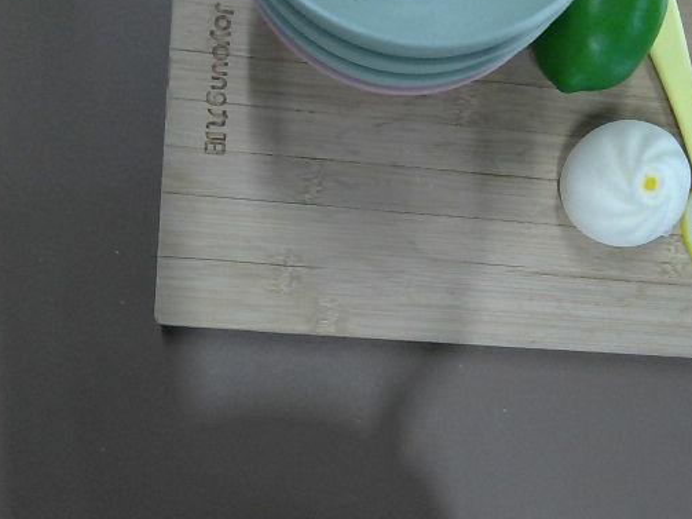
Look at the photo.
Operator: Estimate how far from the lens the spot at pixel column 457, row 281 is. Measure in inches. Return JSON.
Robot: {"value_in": 12.5}
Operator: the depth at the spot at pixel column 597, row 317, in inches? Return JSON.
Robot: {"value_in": 12.7}
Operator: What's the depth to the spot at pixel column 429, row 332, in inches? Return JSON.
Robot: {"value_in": 12.5}
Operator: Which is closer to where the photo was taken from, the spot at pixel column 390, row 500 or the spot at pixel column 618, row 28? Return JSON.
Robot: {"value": "spot at pixel column 618, row 28"}
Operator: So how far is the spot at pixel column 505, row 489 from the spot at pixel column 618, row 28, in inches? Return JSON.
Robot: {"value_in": 9.3}
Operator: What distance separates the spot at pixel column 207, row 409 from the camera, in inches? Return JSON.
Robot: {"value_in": 13.1}
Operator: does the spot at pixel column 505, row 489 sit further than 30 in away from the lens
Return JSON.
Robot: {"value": false}
